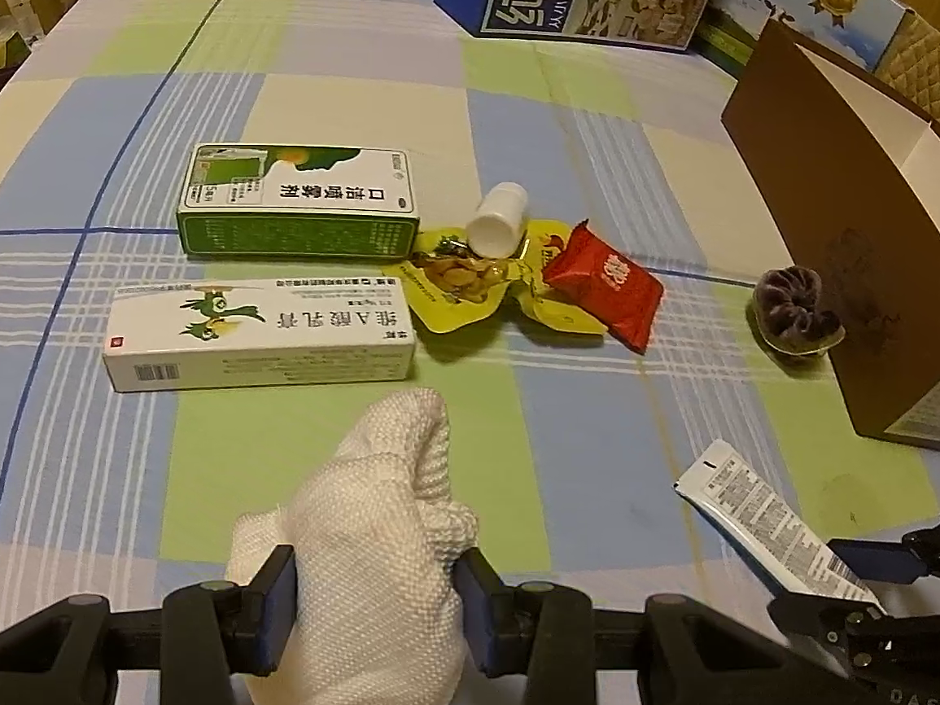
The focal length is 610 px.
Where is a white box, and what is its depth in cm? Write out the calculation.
Pixel: (274, 330)
Opposite edges: (105, 338), (410, 324)
Size in pixels = √((410 - 105)² + (338 - 324)²) = 305 px
True size ≈ 12.5 cm
Distance = focal length × true size / size in pixels = 610 × 12.5 / 305 = 25.0 cm
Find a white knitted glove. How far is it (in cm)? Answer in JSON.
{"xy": [374, 529], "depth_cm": 12.9}
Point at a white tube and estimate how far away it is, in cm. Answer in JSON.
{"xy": [722, 485], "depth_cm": 25.2}
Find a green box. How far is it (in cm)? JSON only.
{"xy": [252, 202], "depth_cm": 26.9}
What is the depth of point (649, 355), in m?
0.291
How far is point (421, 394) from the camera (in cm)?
16.0
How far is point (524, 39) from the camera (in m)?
0.471
